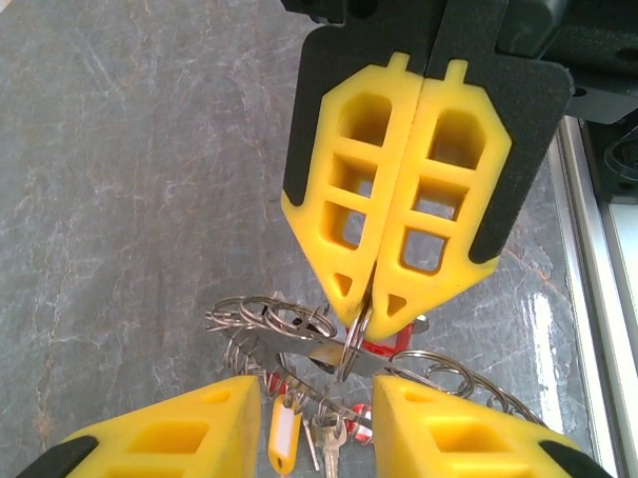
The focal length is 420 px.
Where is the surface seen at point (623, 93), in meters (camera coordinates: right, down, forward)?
(0.077, -0.037, 0.105)

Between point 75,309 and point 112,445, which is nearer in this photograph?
point 112,445

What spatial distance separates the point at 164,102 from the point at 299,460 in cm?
37.6

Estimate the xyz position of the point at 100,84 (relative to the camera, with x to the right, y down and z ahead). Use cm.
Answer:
(-25.5, -18.0, 47.4)

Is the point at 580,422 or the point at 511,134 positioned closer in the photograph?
the point at 511,134

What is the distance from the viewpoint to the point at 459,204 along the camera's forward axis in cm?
9.6

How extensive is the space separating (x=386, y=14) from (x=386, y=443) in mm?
83

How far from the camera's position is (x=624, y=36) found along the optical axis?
0.090m

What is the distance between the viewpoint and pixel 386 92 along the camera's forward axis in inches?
3.38

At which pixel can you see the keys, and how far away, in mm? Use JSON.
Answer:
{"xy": [331, 451], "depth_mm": 255}

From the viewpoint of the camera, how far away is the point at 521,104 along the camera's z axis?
0.257ft

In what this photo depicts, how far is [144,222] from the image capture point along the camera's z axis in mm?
365

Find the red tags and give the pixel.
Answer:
[394, 340]

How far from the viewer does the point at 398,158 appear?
0.088 m

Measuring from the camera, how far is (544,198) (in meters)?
0.332

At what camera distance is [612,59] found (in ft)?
0.325

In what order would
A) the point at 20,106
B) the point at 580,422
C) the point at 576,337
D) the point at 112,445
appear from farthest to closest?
1. the point at 20,106
2. the point at 576,337
3. the point at 580,422
4. the point at 112,445

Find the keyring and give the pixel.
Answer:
(267, 316)

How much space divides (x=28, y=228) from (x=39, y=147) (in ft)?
0.353

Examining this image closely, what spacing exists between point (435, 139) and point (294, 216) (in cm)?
3.7

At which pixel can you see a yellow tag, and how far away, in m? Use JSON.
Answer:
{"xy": [283, 435], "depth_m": 0.242}
